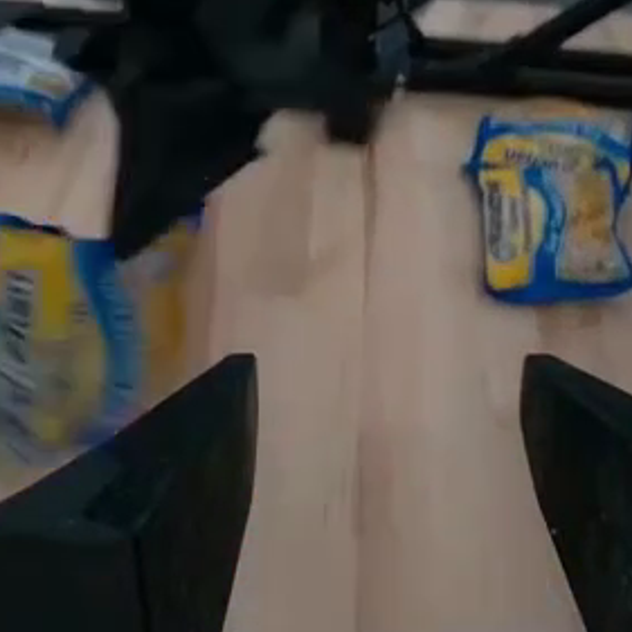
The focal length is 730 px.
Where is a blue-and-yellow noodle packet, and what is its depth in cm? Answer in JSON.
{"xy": [547, 167], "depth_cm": 63.0}
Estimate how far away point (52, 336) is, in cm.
31.8
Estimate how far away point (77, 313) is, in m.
0.315
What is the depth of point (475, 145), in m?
0.680
